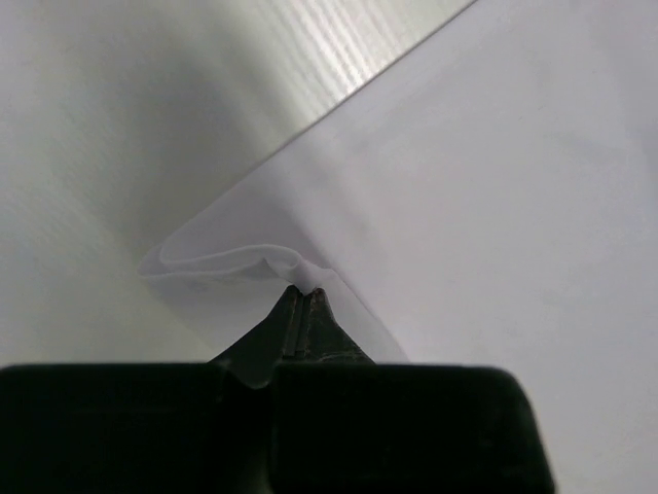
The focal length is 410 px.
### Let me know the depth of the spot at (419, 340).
0.236 metres.

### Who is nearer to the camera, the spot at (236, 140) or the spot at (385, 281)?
The nearer one is the spot at (236, 140).

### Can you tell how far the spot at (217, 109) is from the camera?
0.169 metres.

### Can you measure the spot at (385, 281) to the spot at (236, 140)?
About 0.104 metres apart.

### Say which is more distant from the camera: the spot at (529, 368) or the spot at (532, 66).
The spot at (529, 368) sits farther back.

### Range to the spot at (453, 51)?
The camera is 0.171 metres from the spot at (453, 51).

